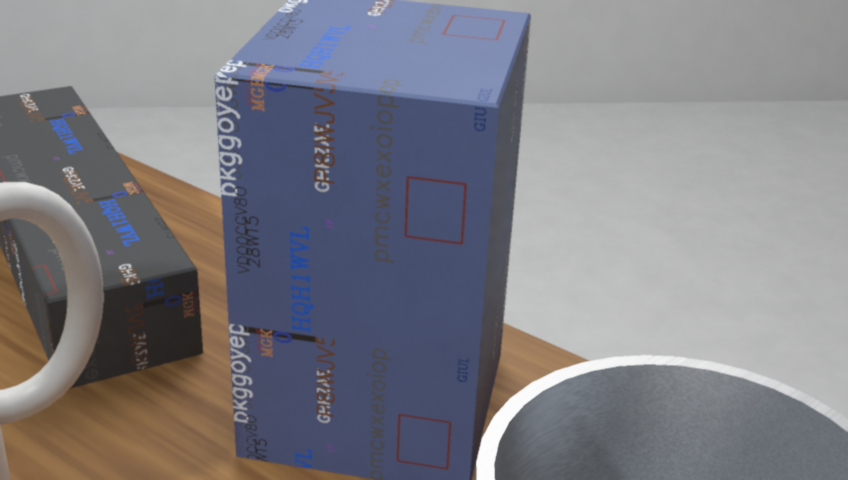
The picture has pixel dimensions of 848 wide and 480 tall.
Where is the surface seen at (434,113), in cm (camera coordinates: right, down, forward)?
(0.3, -3.1, 27.9)

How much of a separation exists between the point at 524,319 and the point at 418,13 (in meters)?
1.619

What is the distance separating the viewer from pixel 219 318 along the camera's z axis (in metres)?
0.415

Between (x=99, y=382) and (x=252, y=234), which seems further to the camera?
(x=99, y=382)

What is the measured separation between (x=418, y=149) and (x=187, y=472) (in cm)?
13.1

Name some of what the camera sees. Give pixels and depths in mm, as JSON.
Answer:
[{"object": "box", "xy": [369, 231], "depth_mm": 300}]

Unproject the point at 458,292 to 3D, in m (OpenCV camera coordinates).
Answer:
(0.009, 0.014, 0.304)

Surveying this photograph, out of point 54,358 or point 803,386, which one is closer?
point 54,358

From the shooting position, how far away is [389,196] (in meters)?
0.293

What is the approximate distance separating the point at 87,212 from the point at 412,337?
15.5 centimetres

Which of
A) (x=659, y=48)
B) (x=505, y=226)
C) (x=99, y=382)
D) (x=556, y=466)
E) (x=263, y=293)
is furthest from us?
(x=659, y=48)

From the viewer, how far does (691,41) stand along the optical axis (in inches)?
107.30

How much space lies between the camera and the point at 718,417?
237mm

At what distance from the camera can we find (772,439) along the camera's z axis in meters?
0.232

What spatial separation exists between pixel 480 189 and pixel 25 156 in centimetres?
23.4

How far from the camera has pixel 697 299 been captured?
200.7 centimetres

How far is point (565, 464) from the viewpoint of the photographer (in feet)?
0.790

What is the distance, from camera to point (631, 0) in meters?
2.655
